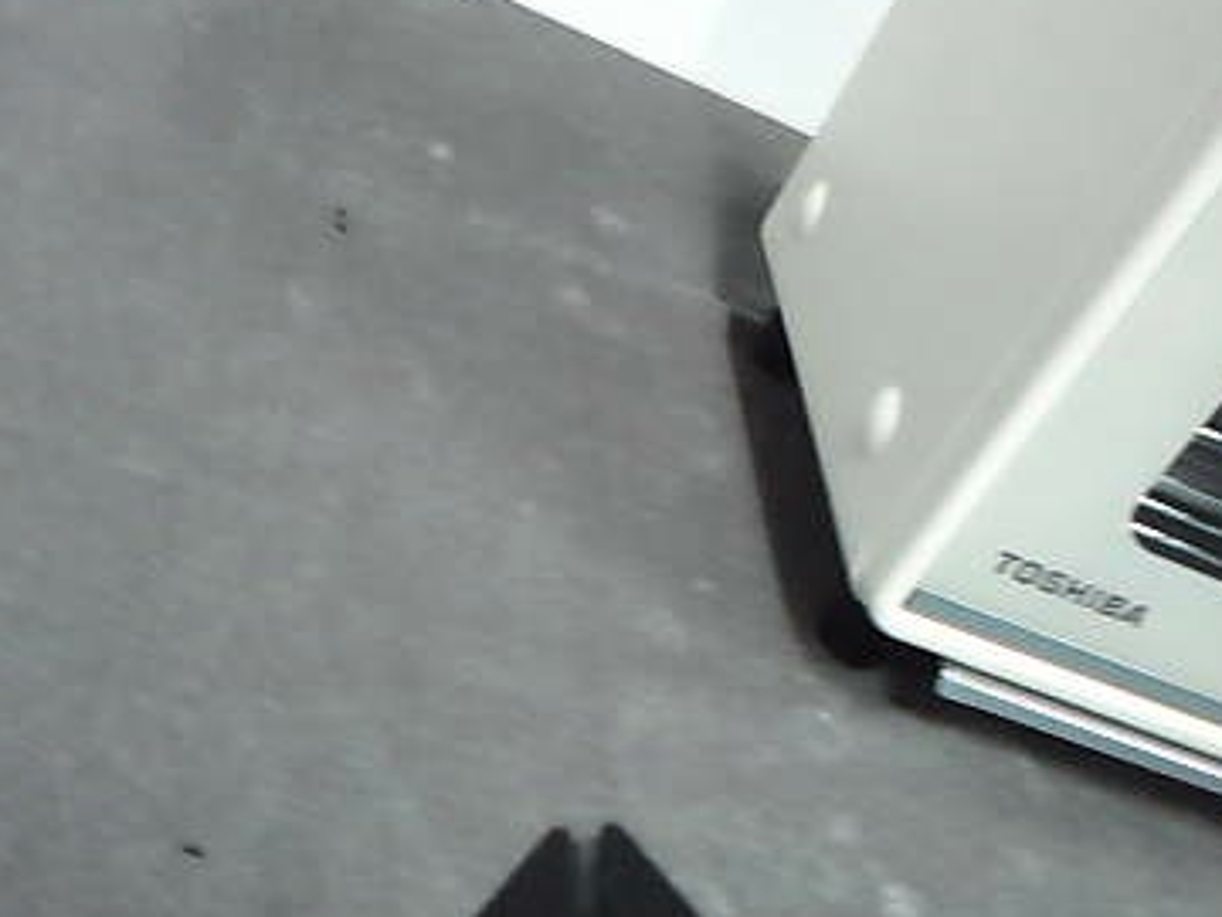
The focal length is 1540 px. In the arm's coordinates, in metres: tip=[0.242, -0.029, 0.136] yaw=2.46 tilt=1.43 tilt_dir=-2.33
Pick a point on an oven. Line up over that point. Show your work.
Oven: at (1074, 229)
Going straight down, the gripper lands: below the picture
Error right in the picture ~ 0.106 m
Error up in the picture ~ 0.222 m
Picture right, in the arm's axes = (cos(yaw), sin(yaw)) = (cos(2.46), sin(2.46)) = (-0.777, 0.630)
Picture up, in the arm's axes = (-sin(yaw), cos(yaw)) = (-0.630, -0.777)
Move = error right * picture right + error up * picture up = 0.106 * (-0.777, 0.630) + 0.222 * (-0.630, -0.777) = (-0.222, -0.106) m
New position = tip + move = (0.242, -0.029) + (-0.222, -0.106) = (0.020, -0.135) m
Length of the move = sqrt((-0.222)**2 + (-0.106)**2) = 0.246 m
Already lined up (within 0.02 m)? 0.246 >= 0.02, so no
